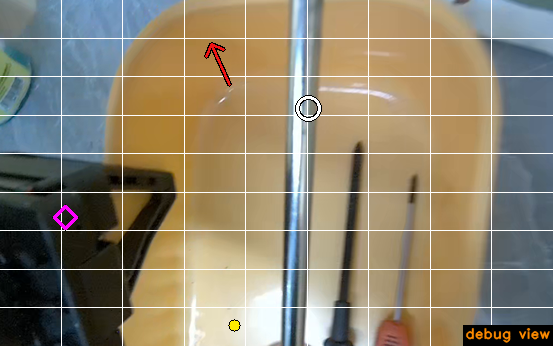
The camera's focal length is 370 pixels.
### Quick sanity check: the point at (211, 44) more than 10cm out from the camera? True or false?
true

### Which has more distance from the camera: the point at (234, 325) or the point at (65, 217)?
point at (234, 325)

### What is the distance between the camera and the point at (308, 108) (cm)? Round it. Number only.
9

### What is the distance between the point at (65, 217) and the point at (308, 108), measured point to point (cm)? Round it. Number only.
7

